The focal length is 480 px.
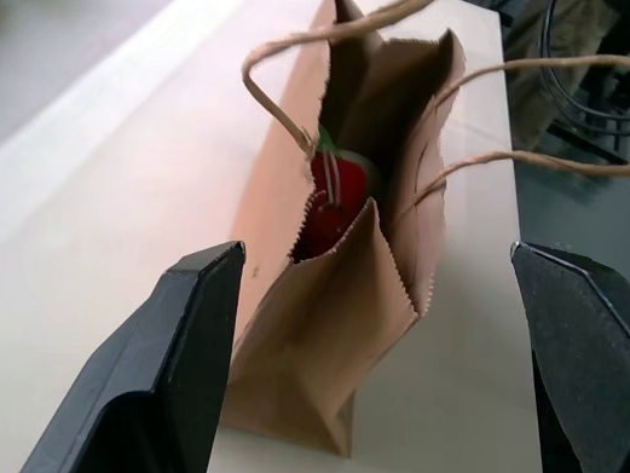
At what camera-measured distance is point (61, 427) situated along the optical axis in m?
0.060

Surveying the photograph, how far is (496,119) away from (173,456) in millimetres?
479

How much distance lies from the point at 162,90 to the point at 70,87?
0.221 feet

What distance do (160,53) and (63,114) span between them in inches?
4.30

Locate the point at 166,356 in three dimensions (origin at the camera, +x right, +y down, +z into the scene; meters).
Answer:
(-0.019, 0.016, 0.064)

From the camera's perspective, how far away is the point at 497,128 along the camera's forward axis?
1.524 feet

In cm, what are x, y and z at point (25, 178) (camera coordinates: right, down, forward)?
(-18.5, -3.7, 31.4)

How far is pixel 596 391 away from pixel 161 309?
6.6cm

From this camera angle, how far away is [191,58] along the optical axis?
16.95 inches

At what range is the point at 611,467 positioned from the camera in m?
0.066

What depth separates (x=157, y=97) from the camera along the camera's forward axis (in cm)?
39.1

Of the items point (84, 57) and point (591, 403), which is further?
point (84, 57)

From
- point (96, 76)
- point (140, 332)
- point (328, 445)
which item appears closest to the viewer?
point (140, 332)

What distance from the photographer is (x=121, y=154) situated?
347mm

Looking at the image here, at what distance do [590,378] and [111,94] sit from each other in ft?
1.292

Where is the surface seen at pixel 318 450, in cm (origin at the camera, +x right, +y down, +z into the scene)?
(0.2, 10.4, 23.0)

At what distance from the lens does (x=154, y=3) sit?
475 mm

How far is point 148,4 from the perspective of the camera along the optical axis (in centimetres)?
47.2

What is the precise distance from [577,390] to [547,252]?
0.086ft

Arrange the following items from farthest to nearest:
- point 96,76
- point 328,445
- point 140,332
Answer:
point 96,76
point 328,445
point 140,332

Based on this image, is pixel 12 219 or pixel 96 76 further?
pixel 96 76

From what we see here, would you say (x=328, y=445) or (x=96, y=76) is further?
(x=96, y=76)

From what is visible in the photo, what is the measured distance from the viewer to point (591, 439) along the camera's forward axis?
0.232ft
